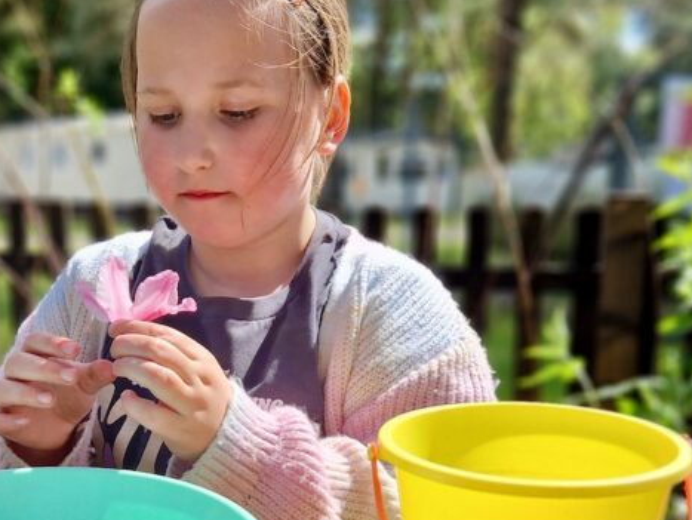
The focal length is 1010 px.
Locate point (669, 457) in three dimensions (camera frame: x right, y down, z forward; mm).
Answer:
(281, 173, 897)

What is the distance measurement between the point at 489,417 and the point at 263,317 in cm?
53

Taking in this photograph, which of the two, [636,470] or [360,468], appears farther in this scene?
[360,468]

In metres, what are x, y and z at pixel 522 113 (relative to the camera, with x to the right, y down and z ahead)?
(5.66, -4.68, 34.29)

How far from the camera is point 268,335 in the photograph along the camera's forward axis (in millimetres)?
1474

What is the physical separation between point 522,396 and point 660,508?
3.28m

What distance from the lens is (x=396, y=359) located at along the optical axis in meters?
1.41

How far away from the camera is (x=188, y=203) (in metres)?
1.36

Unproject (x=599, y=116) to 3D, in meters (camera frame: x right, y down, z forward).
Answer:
(0.82, -0.46, 3.49)

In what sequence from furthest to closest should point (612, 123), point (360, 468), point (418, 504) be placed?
point (612, 123) → point (360, 468) → point (418, 504)

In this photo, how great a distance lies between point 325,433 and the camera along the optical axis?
4.82 feet

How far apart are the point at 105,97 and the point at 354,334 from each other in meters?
25.7

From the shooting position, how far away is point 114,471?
38.9 inches

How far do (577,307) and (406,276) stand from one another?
8.04 ft

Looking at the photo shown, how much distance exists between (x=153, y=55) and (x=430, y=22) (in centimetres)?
207

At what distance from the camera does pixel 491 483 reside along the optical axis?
2.52 ft

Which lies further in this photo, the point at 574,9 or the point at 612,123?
the point at 574,9

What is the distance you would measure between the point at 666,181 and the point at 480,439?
2004 centimetres

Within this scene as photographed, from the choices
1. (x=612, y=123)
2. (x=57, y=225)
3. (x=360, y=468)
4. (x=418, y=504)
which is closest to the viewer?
(x=418, y=504)

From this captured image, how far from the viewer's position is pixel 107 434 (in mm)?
1475

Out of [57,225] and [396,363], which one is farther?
[57,225]

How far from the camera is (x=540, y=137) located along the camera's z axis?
4491cm

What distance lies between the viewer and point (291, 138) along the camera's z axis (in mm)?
1389
